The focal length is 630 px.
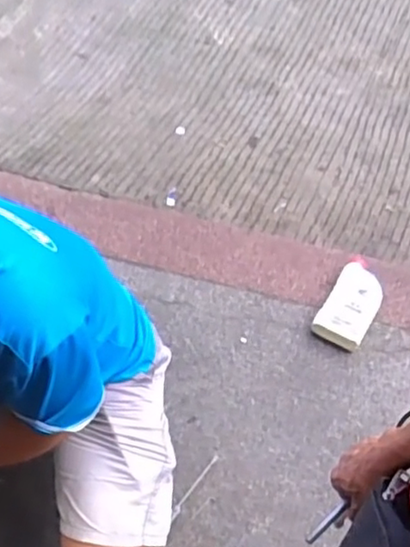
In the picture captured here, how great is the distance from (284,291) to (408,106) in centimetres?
98.5

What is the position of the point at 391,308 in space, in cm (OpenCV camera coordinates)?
(46.1, 8.8, 156.3)

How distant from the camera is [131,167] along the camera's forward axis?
1.912 m

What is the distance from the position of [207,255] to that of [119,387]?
2.130 ft

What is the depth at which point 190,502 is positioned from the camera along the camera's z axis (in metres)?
1.293

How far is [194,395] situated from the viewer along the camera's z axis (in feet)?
4.735

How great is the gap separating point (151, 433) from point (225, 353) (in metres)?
0.473

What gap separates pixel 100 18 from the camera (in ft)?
8.040

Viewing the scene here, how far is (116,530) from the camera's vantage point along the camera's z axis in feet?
3.187

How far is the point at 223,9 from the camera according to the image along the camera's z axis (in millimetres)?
2436

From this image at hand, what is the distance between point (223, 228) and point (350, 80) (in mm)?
883

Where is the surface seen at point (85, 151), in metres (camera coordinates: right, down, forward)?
(-0.356, -0.356, 1.953)

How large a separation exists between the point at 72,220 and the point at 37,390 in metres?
1.047

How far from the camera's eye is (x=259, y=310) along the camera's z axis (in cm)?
157.0

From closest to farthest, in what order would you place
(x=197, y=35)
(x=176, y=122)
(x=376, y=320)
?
(x=376, y=320) → (x=176, y=122) → (x=197, y=35)

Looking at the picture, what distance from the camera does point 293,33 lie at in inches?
95.35

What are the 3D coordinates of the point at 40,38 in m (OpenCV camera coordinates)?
(-0.598, -0.845, 2.437)

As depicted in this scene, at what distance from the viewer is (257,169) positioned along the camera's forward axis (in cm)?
195.2

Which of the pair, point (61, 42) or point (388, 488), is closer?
point (388, 488)

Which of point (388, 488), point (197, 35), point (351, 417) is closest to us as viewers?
point (388, 488)

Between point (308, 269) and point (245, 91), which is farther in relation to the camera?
point (245, 91)

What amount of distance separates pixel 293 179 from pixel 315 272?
422 millimetres

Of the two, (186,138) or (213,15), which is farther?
(213,15)
